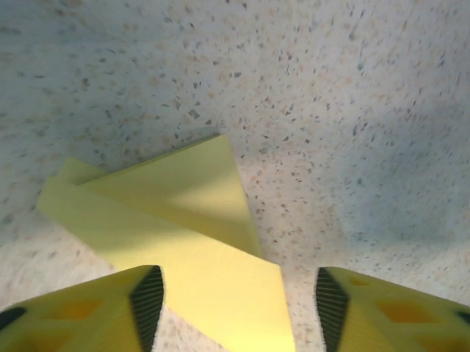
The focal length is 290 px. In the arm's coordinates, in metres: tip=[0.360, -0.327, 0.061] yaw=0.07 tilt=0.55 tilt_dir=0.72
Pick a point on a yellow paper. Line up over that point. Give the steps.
Yellow paper: at (228, 291)
Spot straight below the gripper: (201, 240)
Gap right in the image ≈ 0.014 m
Gap up in the image ≈ -0.029 m
Image right, in the arm's axes = (cos(yaw), sin(yaw)) = (cos(0.07), sin(0.07)) = (0.998, 0.070)
Image up, in the arm's axes = (-sin(yaw), cos(yaw)) = (-0.070, 0.998)
Move = gap right * image right + gap up * image up = 0.014 * (0.998, 0.070) + (-0.029) * (-0.070, 0.998) = (0.016, -0.028) m
New position = tip + move = (0.360, -0.327) + (0.016, -0.028) = (0.376, -0.355) m
Distance to move = sqrt(0.016^2 + (-0.028)^2) = 0.032 m
Lined up already (within 0.02 m)? 0.032 >= 0.02, so no
